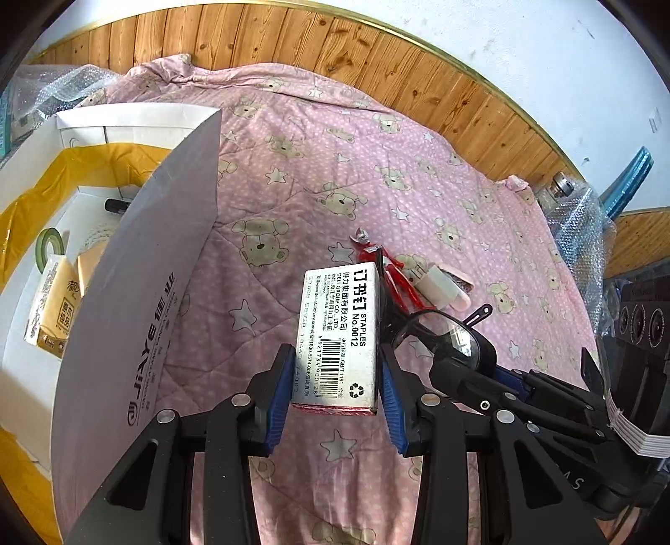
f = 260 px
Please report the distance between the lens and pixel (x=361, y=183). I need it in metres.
Around 0.348 m.
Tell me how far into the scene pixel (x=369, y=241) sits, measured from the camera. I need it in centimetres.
That's 28.8 cm.
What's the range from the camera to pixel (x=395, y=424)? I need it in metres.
Maybe 0.077 m.
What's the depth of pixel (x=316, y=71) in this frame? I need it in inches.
The depth is 15.7 in.
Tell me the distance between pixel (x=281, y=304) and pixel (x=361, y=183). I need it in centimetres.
Approximately 22.2 cm.
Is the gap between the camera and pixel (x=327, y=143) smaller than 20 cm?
no
